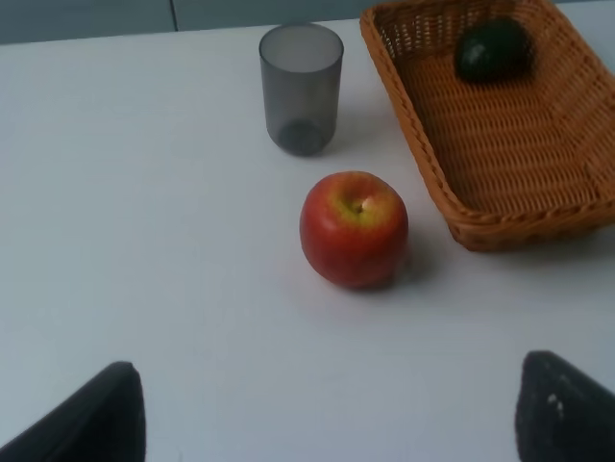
what is distance of pixel 70,307 to the camera
In inches, please. Format: JSON
=> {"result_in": 16.4}
How far apart are the dark green fruit at pixel 493,48 and the red apple at pixel 354,230 in real space, point to point? In inches, please. Format: JSON
=> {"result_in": 10.6}
quick q: the dark green fruit at pixel 493,48 farther from cam than pixel 146,352? Format: JSON
=> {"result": true}
camera to the woven basket at pixel 501,224 distance pls
In inches, please. Format: JSON
=> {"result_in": 15.4}
